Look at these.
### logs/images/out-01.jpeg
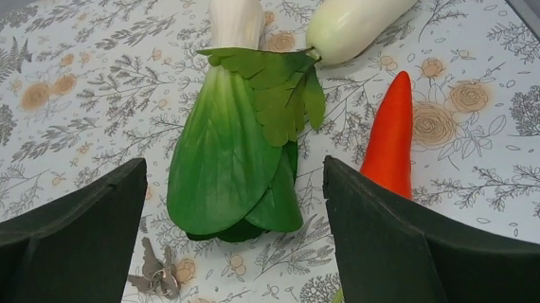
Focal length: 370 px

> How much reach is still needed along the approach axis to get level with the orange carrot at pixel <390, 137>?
~85 mm
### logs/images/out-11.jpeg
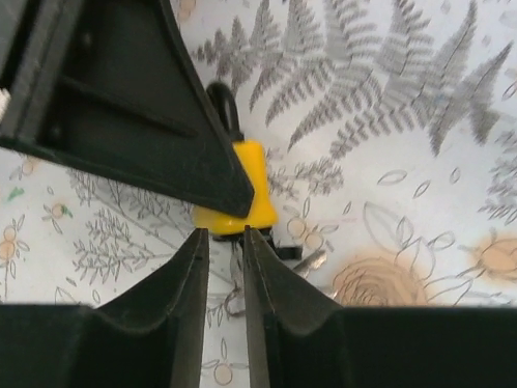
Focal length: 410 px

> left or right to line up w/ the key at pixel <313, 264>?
right
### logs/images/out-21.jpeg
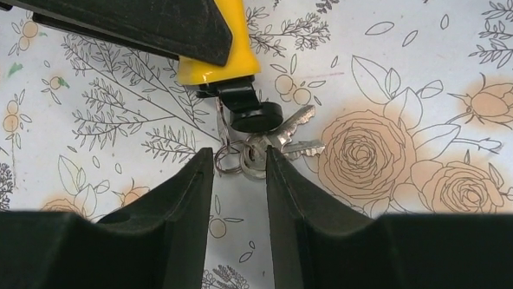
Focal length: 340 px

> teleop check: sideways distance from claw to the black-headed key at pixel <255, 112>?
right 7 mm
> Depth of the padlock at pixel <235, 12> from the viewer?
~125 mm
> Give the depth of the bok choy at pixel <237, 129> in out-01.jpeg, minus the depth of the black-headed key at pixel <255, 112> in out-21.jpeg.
142 mm
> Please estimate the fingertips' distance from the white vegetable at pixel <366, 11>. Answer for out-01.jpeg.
~222 mm
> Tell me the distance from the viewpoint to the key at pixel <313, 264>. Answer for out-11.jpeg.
~189 mm
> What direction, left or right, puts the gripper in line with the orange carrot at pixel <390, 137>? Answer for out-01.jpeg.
right
